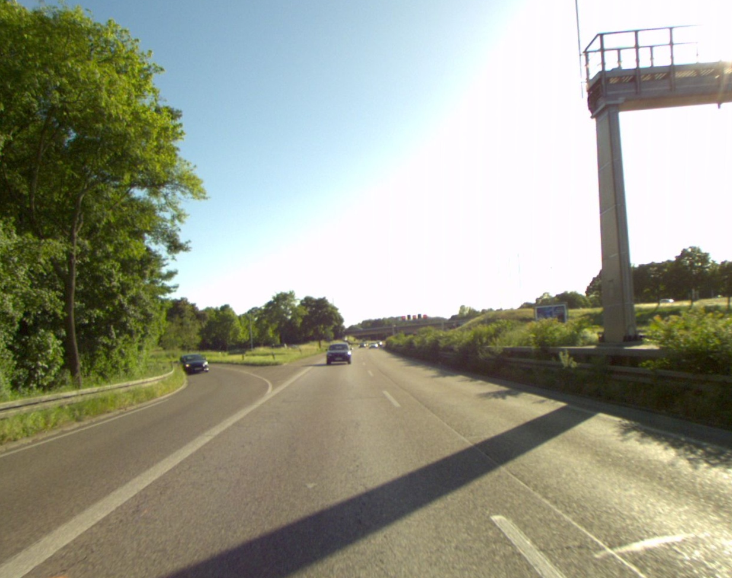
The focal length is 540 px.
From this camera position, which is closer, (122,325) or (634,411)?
(634,411)

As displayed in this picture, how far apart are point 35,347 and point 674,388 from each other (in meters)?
18.3

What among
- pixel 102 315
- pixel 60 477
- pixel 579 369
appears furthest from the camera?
pixel 102 315

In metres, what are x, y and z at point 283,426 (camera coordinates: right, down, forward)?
(-1.73, 2.84, 10.76)

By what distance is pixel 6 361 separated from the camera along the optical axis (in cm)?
1453

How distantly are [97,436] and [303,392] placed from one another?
8044 millimetres

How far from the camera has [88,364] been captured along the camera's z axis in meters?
21.1

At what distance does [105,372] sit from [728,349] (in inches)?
897

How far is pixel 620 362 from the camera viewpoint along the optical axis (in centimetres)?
1348

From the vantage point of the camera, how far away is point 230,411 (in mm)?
13686

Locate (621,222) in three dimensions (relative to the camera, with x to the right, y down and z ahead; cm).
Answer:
(654, -163, 1452)

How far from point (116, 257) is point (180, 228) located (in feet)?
15.0

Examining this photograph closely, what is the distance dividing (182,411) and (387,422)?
260 inches

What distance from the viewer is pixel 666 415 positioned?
10.1 metres

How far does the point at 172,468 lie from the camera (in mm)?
7220

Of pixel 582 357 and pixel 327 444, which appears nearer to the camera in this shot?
pixel 327 444

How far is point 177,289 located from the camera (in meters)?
41.7

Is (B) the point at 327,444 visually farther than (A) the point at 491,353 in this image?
No

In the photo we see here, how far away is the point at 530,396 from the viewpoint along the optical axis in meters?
14.5

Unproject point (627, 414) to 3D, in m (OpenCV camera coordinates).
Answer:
(5.20, 2.55, 10.87)

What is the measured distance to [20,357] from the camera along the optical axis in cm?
1743

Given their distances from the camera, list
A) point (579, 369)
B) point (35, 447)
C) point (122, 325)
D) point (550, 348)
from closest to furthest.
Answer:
point (35, 447)
point (579, 369)
point (550, 348)
point (122, 325)

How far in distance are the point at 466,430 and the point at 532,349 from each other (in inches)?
374
